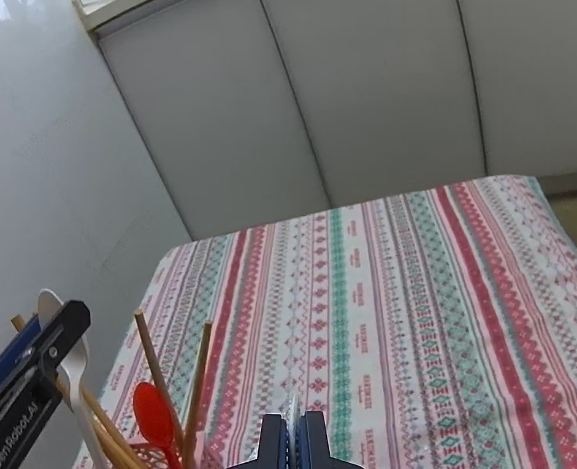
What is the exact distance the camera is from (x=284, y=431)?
107mm

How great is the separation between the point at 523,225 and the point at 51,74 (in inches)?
34.89

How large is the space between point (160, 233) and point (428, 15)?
2.733 ft

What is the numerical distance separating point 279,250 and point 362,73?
55.4 cm

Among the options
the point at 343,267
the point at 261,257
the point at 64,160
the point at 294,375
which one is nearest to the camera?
the point at 294,375

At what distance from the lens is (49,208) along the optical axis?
714 mm

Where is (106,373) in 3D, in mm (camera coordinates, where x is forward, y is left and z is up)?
(763, 354, -259)

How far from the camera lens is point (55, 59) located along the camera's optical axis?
2.537 ft

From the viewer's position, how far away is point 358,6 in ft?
2.88

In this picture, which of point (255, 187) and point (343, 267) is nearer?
point (343, 267)

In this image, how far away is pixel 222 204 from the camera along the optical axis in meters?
1.17

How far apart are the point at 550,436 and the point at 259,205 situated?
0.96 meters

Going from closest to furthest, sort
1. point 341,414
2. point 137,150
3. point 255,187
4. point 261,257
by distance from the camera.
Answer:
point 341,414 < point 261,257 < point 137,150 < point 255,187

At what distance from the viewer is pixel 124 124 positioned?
0.99 m

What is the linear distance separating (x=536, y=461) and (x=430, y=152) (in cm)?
89.4

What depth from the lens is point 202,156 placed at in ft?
3.60

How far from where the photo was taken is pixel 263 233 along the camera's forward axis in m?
0.68

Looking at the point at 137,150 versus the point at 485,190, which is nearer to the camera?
the point at 485,190

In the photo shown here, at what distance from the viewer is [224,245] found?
691 millimetres

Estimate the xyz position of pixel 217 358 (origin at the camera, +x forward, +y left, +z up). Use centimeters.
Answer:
(48.9, 8.3, -14.4)

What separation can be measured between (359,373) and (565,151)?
995 mm

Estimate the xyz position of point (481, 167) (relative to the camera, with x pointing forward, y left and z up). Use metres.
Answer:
(1.074, -0.509, 0.192)
